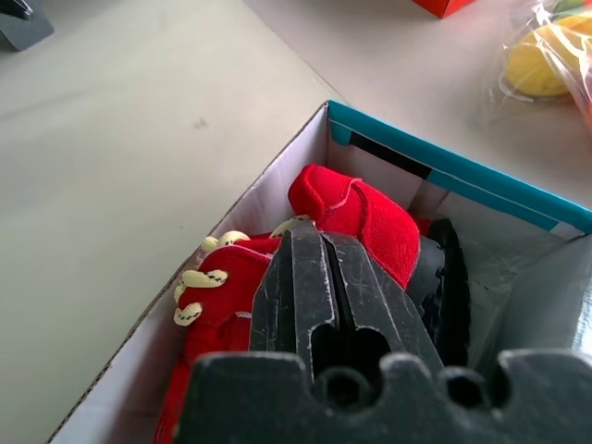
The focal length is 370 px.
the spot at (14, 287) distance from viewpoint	22.0 cm
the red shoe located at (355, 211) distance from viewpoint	13.7 cm
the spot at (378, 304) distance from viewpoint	6.6 cm
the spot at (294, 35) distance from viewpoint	33.7 cm
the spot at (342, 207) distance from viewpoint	13.7 cm
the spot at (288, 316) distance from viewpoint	6.4 cm
